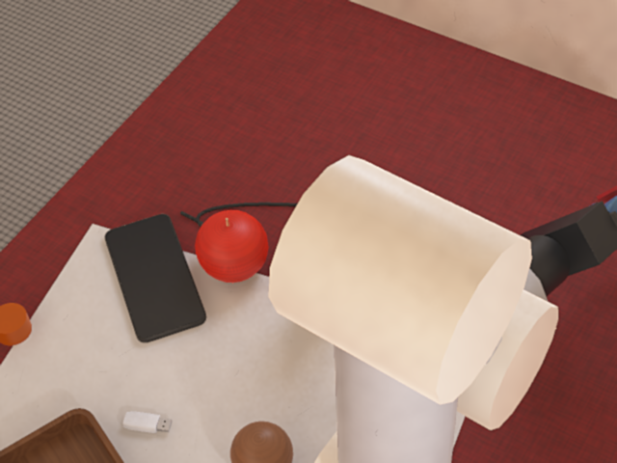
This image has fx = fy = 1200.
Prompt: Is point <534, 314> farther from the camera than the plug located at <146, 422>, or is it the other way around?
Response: plug located at <146, 422>

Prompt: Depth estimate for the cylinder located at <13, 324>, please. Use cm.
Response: 118.2

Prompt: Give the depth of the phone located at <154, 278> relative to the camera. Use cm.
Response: 122.4

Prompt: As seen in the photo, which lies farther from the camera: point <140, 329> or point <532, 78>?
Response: point <532, 78>

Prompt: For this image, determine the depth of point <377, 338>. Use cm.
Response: 68.4

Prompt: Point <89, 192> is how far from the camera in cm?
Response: 131.3

